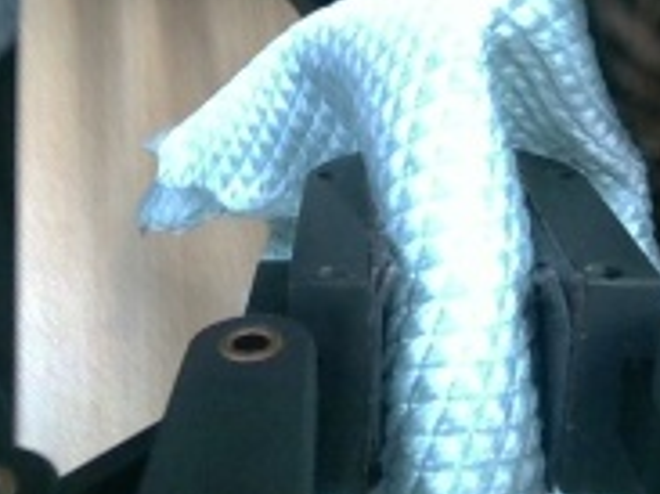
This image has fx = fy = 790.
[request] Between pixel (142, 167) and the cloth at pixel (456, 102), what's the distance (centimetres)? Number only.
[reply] 12.8
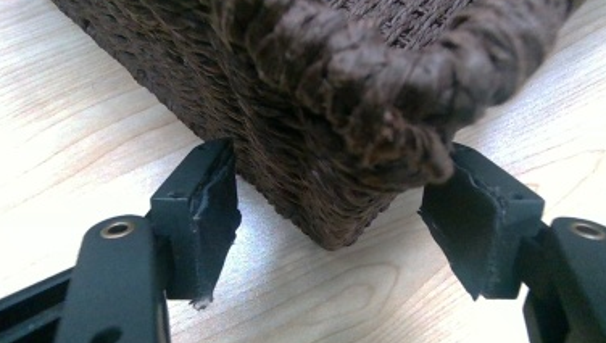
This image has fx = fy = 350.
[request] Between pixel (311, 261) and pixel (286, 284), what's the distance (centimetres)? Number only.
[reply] 1.4
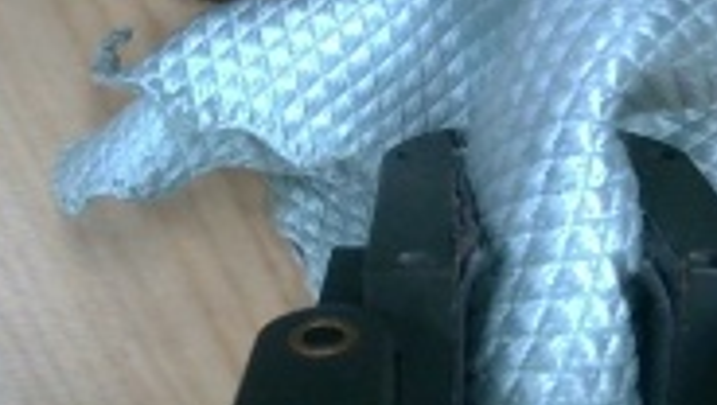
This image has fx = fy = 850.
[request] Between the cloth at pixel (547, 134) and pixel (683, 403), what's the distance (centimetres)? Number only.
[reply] 2.7
